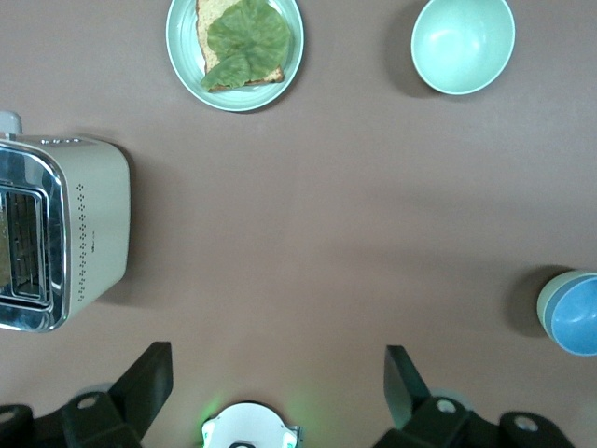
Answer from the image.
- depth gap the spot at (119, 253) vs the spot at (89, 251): 8.9 centimetres
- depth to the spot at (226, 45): 51.1 centimetres
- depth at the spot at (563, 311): 60.1 centimetres
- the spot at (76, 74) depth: 56.0 centimetres
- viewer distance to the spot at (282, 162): 58.3 centimetres
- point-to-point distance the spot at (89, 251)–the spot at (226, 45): 34.8 centimetres
